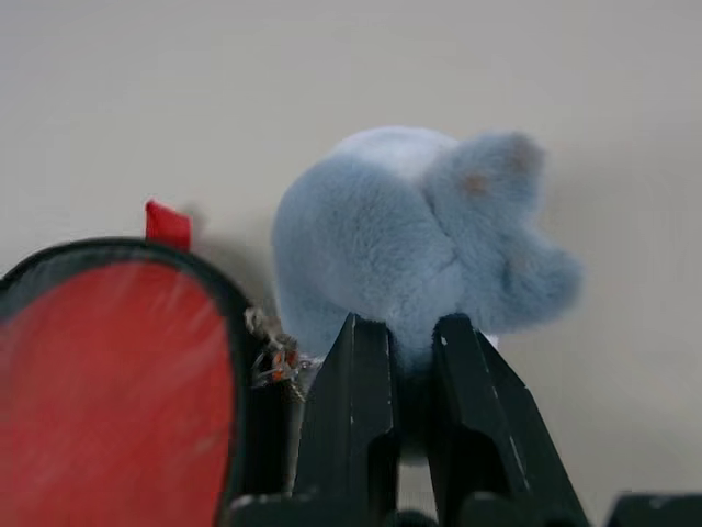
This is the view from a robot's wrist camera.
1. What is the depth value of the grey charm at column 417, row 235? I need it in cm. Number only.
7.8
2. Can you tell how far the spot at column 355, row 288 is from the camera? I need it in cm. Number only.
8.1
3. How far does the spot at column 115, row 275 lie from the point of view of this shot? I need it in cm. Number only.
17.6
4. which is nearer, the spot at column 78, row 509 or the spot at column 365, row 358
spot at column 365, row 358
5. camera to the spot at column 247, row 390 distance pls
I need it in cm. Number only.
14.5
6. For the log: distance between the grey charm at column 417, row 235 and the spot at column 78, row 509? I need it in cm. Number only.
15.4
